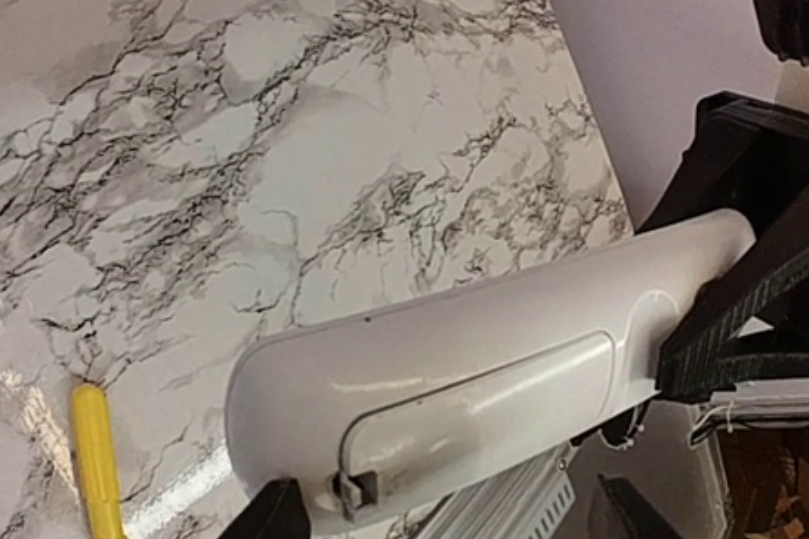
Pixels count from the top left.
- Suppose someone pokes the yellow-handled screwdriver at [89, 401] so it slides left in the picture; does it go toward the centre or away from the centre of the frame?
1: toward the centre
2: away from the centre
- 2: away from the centre
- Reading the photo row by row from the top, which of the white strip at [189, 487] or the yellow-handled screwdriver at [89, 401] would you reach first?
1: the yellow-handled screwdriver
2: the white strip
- 1: the yellow-handled screwdriver
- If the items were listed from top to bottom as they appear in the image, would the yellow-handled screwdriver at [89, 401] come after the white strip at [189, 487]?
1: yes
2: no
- 2: no
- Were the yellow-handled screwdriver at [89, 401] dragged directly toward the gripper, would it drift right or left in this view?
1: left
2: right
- 2: right
